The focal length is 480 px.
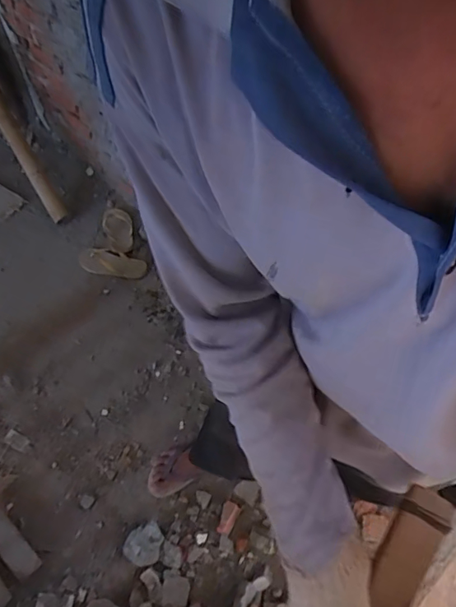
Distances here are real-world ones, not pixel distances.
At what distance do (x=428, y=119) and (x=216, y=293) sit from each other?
223 millimetres

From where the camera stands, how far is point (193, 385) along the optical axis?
136.6cm

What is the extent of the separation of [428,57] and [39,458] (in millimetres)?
1349

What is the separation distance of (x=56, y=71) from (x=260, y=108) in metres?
1.71

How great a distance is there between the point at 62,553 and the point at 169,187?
3.686 ft

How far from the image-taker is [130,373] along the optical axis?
4.618ft

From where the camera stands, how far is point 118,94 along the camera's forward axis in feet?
0.84

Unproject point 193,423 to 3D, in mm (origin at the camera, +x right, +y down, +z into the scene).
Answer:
(-96, 329, 1320)

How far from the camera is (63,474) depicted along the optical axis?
1251mm

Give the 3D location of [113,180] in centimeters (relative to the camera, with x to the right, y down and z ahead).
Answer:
(-42.1, -45.1, 175.8)

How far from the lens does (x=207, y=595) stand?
1.08 meters

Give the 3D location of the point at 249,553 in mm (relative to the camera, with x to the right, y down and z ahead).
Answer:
(52, 592, 1135)

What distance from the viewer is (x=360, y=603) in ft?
1.11

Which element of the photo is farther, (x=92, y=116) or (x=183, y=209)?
(x=92, y=116)

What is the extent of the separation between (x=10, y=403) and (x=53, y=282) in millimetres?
468

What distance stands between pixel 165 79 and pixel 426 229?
0.458ft

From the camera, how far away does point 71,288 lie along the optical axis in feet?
5.31

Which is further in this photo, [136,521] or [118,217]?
[118,217]

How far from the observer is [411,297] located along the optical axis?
0.23 m

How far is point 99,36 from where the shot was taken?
23.1 centimetres

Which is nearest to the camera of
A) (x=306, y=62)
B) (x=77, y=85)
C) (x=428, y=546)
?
(x=306, y=62)

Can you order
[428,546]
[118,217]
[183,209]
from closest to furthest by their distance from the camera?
1. [183,209]
2. [428,546]
3. [118,217]

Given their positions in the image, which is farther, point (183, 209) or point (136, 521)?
point (136, 521)
